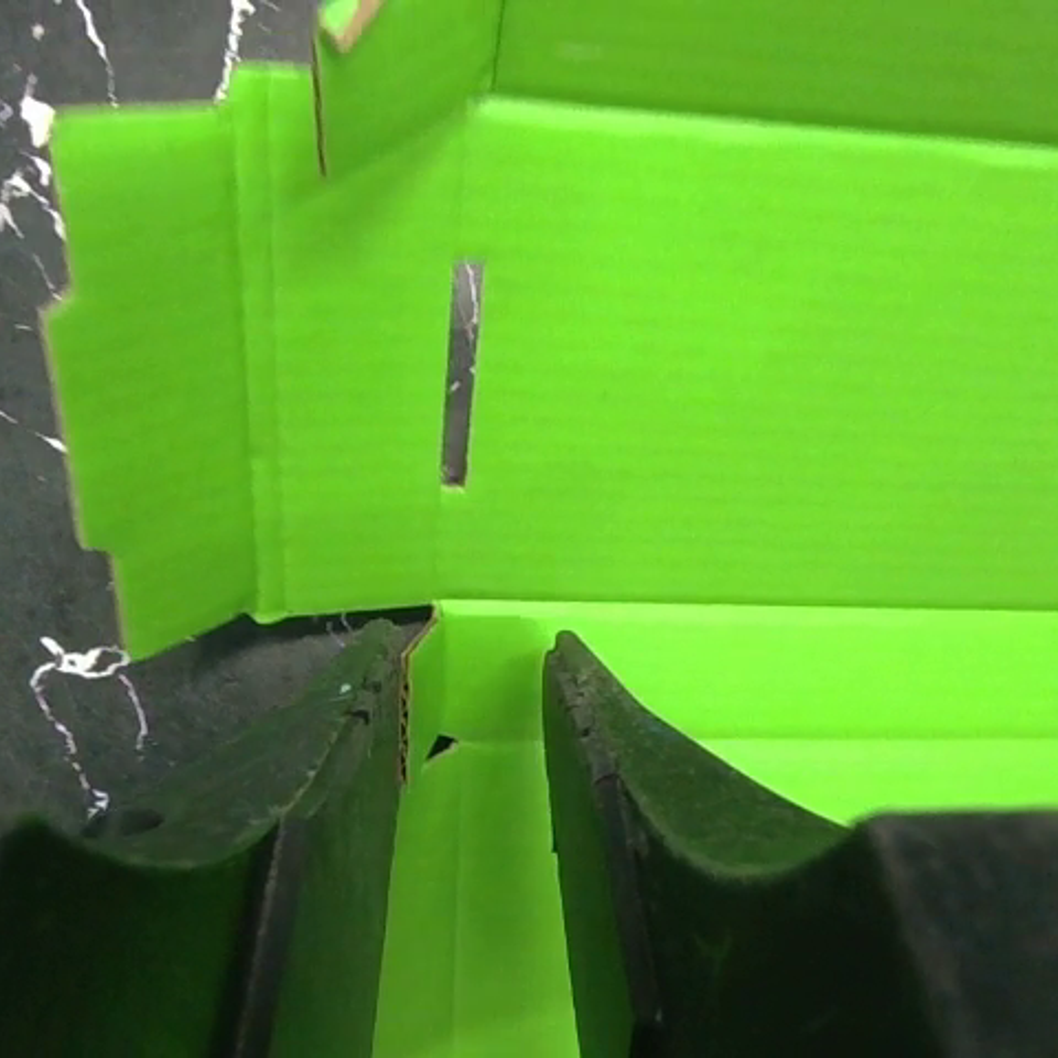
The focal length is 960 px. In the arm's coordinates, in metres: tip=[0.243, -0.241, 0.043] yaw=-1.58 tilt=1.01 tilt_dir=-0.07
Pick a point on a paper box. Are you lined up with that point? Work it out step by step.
Paper box: at (909, 247)
Where the gripper would land if it went straight down: (465, 652)
Offset right in the picture ≈ 0.058 m
Offset up in the picture ≈ 0.057 m
Picture right, in the arm's axes = (cos(yaw), sin(yaw)) = (cos(-1.58), sin(-1.58)) = (-0.009, -1.000)
Picture up, in the arm's axes = (-sin(yaw), cos(yaw)) = (1.000, -0.009)
Move = offset right * picture right + offset up * picture up = 0.058 * (-0.009, -1.000) + 0.057 * (1.000, -0.009) = (0.056, -0.059) m
Goal = tip + move = (0.243, -0.241) + (0.056, -0.059) = (0.299, -0.300) m
Distance to move = sqrt(0.056^2 + (-0.059)^2) = 0.081 m
Lined up (within 0.02 m)? 0.081 >= 0.02, so no
